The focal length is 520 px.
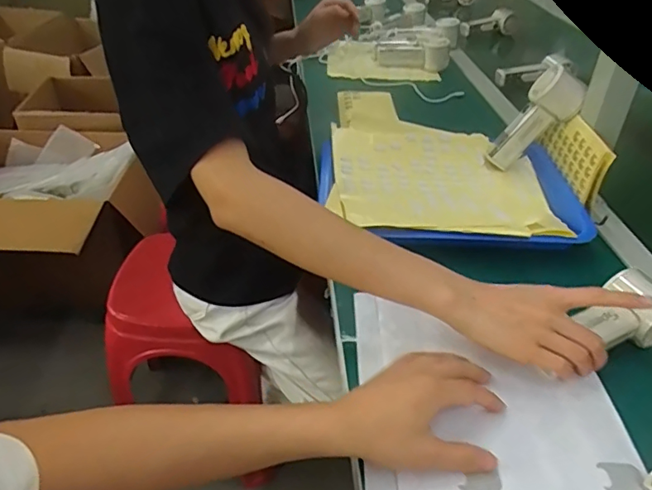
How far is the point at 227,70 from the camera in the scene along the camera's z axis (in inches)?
25.56

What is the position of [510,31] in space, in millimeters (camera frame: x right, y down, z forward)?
(487, -566, 1381)

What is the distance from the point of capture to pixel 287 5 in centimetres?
178.6

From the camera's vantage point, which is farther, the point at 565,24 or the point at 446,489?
the point at 565,24

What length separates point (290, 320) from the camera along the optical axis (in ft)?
2.789

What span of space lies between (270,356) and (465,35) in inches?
38.94

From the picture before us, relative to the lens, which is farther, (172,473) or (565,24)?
(565,24)

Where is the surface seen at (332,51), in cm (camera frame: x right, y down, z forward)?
(1.4, -44.1, 119.0)

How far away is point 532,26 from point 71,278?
1.641m

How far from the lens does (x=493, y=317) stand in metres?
0.456

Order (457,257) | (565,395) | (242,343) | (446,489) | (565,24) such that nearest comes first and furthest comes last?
(446,489), (565,395), (457,257), (242,343), (565,24)

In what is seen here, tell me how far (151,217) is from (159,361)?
0.568 meters

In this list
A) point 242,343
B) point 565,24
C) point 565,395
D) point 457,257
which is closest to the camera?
point 565,395

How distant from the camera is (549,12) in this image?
168.2 centimetres

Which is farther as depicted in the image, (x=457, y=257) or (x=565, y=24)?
(x=565, y=24)

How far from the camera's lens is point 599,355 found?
1.506ft

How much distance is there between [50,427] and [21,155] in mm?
1589

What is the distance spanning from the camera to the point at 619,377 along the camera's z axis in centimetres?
51.7

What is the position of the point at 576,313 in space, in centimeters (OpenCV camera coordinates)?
(24.5, 6.7, 51.0)

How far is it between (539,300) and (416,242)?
0.521ft

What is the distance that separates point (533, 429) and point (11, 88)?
2.399 m

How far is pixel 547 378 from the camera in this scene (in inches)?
18.63

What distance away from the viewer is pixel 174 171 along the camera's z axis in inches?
20.91
